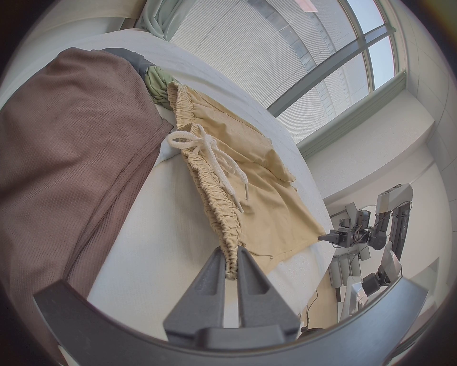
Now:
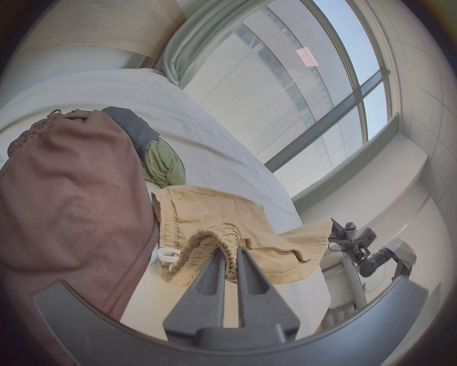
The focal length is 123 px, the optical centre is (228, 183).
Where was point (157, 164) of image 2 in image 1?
[158, 83]
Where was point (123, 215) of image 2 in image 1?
[130, 109]
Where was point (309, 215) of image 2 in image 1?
[314, 162]
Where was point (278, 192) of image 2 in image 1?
[282, 134]
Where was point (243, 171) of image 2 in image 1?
[244, 107]
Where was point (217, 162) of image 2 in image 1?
[216, 95]
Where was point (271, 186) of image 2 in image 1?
[274, 127]
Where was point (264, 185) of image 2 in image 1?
[267, 124]
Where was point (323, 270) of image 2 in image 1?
[328, 218]
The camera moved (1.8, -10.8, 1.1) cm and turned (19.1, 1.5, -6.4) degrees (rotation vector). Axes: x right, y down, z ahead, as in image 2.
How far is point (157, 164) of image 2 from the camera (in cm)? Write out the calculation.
In image 1: (158, 83)
Lens distortion: too large to triangulate
Estimated depth ~ 23.2 cm
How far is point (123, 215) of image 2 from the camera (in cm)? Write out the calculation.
In image 1: (130, 109)
Lens distortion: too large to triangulate
Estimated depth ~ 13.0 cm
